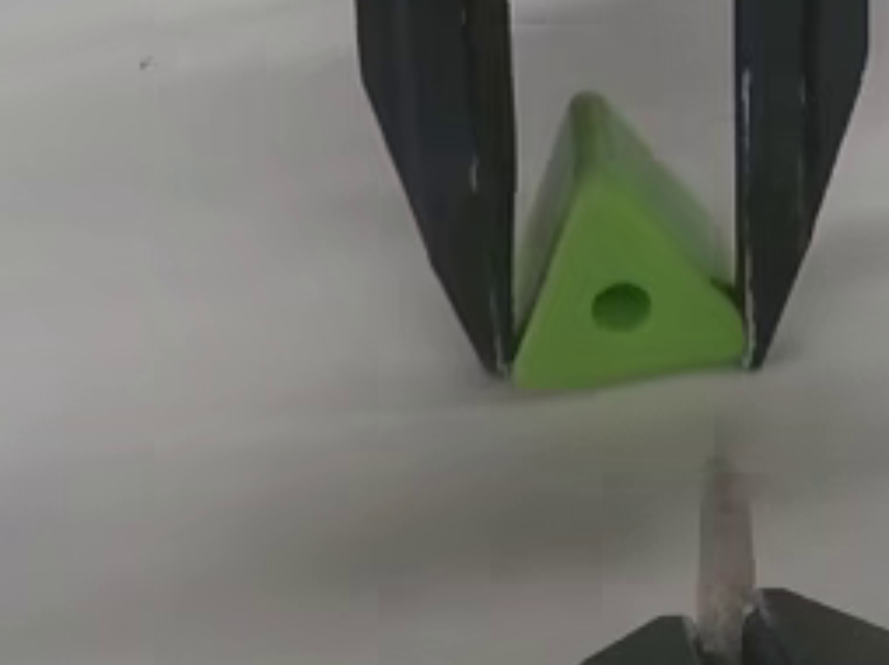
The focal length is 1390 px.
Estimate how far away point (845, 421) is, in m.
0.174
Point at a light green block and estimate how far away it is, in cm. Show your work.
Position in the image: (621, 257)
Opposite edges: (628, 124), (628, 379)
Size in pixels = 379 - 124 = 255 px
True size ≈ 3.5 cm
Distance from the camera = focal length × true size / size in pixels = 1390 × 3.5 / 255 = 19.1 cm
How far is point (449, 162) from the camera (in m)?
0.173
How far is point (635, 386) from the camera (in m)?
0.185
